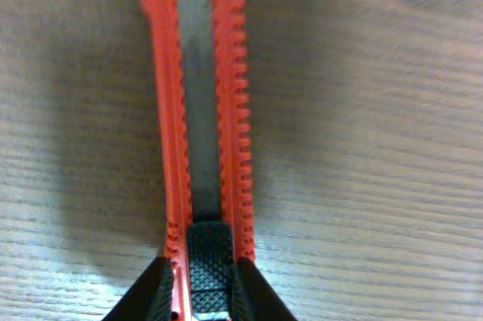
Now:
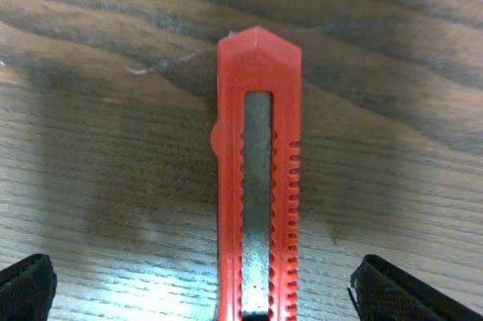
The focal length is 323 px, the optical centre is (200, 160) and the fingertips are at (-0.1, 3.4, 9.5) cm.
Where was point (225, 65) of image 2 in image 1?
out of view
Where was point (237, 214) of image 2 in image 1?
[176, 82]
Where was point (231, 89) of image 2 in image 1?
out of view
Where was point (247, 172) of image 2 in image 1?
[186, 33]
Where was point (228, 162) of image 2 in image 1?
[162, 18]
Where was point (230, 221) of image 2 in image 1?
[169, 91]
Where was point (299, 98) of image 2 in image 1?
out of view
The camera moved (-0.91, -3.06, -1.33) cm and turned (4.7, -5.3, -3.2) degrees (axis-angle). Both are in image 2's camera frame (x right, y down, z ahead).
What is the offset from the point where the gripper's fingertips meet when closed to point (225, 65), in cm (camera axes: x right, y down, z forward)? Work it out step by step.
Same point in image 1: out of view, so can't triangulate
Depth by eye ≈ 9.6 cm
Right of the camera = (x − centre x) × depth ÷ focal length = (225 − 200) × 9.6 ÷ 323 = 0.7 cm
Down from the camera = (y − centre y) × depth ÷ focal length = (65 − 160) × 9.6 ÷ 323 = -2.8 cm
Offset = (right, down, depth) − fingertips = (0.7, -2.8, 9.6) − (-0.1, 3.4, 9.5) = (0.8, -6.2, 0.1) cm
Would closing now pinch that exact spot? no
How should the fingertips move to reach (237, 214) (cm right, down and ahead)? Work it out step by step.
Same point in image 1: (176, 82)
Lens distortion: small
With the camera's turn undone = (176, 82) rotated by (-4.7, 5.3, 3.2) degrees = (210, 109)
Parallax in y = 109 − 214 = -105 px
Pixels from centre = 109 − 160 = -51 px
Depth = (focal length × move down − pixels from centre × move ahead) ÷ parallax = (323 × (-3.06) − (-51) × (-1.33)) ÷ (-105) = (-988.38 − 67.83) ÷ (-105) = -1056.21 ÷ (-105) = 10.1 cm
Right of the camera = (x − centre x) × depth ÷ focal length = (237 − 200) × 10.1 ÷ 323 = 1.2 cm
Down from the camera = (y − centre y) × depth ÷ focal length = (214 − 160) × 10.1 ÷ 323 = 1.7 cm
Offset = (right, down, depth) − fingertips = (1.2, 1.7, 10.1) − (-0.1, 3.4, 9.5) = (1.3, -1.7, 0.6) cm
Would closing now pinch that exact spot? maybe
